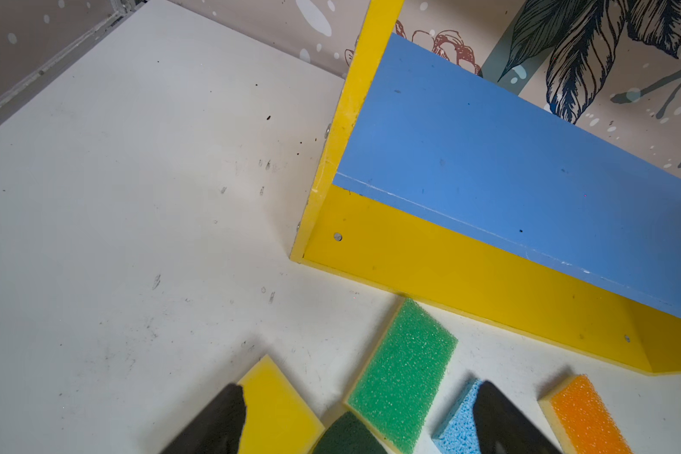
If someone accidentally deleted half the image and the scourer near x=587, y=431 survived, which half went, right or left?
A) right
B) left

B

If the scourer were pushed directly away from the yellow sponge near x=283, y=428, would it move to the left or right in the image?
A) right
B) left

A

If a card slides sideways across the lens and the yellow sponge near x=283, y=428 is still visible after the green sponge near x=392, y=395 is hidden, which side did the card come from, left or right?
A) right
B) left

A

